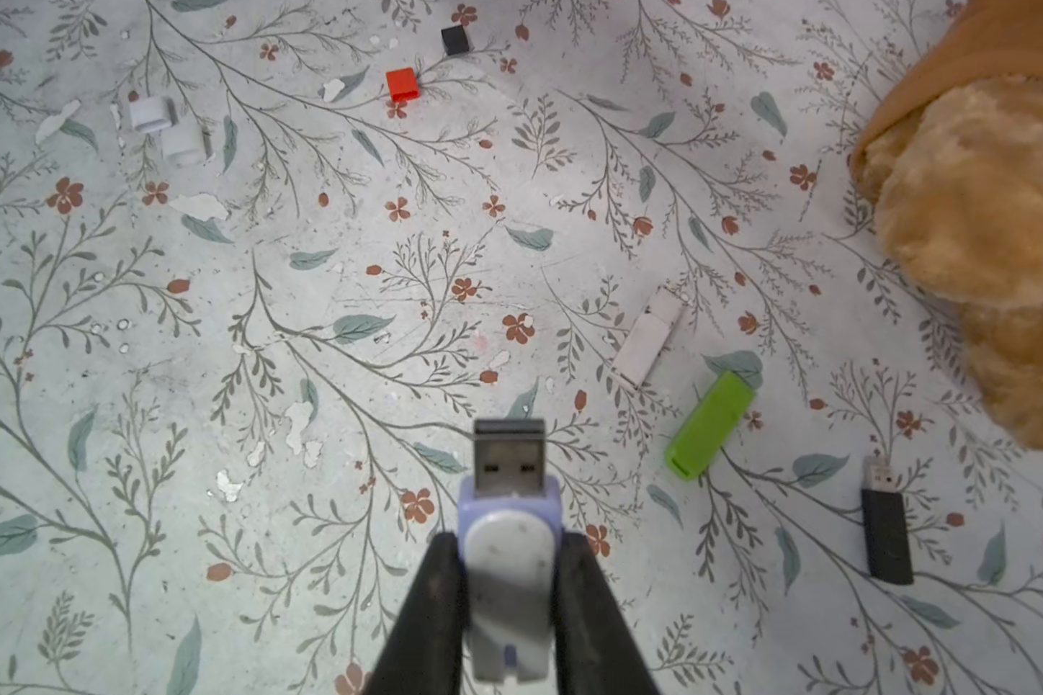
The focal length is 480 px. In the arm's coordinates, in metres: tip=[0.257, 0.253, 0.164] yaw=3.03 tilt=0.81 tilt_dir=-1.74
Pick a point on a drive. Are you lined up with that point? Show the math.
Drive: at (508, 565)
Where the gripper would land if lowered vertically: (511, 563)
Error right in the image ≈ -0.001 m
Error up in the image ≈ 0.001 m
Image right, in the arm's axes = (cos(yaw), sin(yaw)) = (cos(3.03), sin(3.03)) = (-0.994, 0.111)
Image up, in the arm's axes = (-sin(yaw), cos(yaw)) = (-0.111, -0.994)
Move = error right · image right + error up · image up = -0.001 · (-0.994, 0.111) + 0.001 · (-0.111, -0.994) = (0.001, -0.001) m
Goal = tip + move = (0.257, 0.253) + (0.001, -0.001) = (0.258, 0.252) m
Distance to move = √(0.001² + (-0.001)²) = 0.001 m
Lined up (within 0.02 m)? 0.001 < 0.02, so yes
